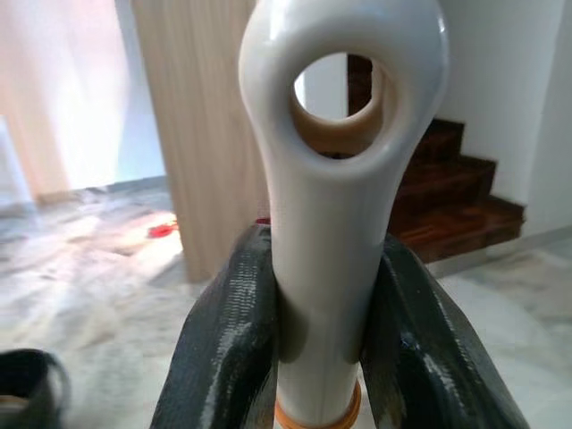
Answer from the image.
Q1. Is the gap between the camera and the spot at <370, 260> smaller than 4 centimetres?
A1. nope

